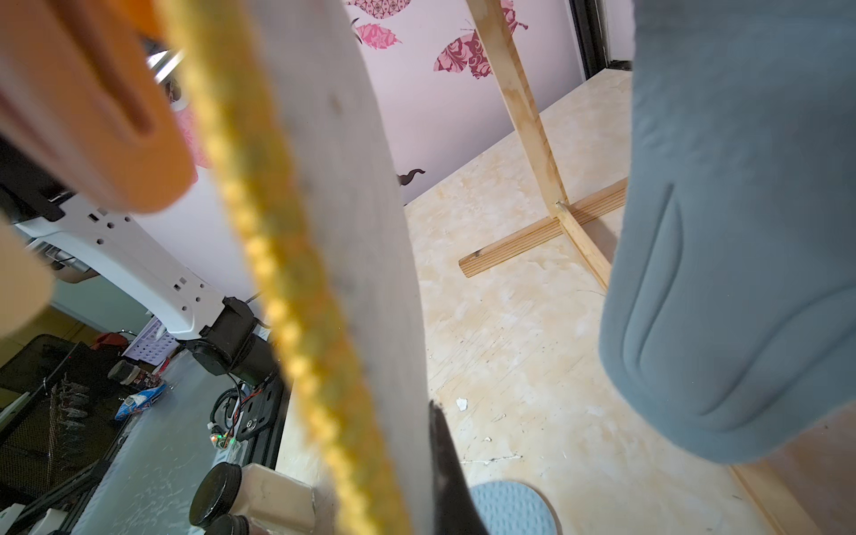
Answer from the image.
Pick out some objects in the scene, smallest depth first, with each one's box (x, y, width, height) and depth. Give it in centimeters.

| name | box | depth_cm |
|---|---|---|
| light blue round coaster | [470, 482, 87, 53] | 22.4 |
| jar with black lid | [189, 462, 126, 71] | 27.1 |
| wooden stand | [459, 0, 361, 535] | 39.0 |

